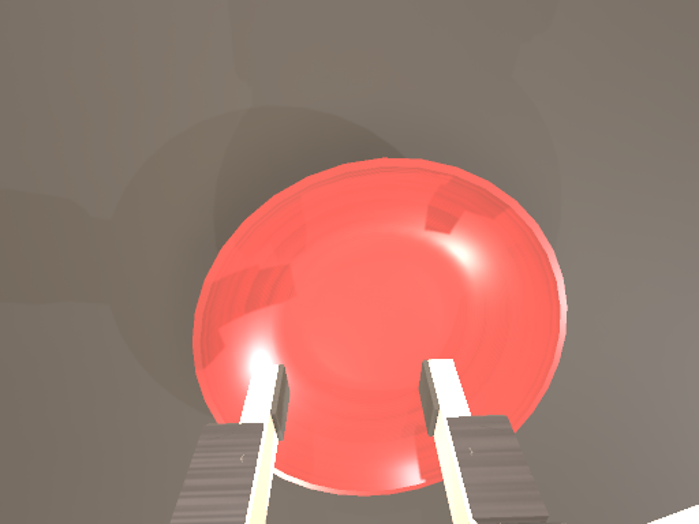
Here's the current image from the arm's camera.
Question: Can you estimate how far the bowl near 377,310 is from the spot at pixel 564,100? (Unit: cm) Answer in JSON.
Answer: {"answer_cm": 13.0}

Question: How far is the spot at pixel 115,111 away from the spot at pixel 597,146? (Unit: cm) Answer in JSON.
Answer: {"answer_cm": 21.6}

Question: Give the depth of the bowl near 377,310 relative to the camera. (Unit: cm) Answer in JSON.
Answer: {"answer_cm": 17.2}

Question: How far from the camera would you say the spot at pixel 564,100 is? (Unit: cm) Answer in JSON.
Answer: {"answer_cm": 15.5}

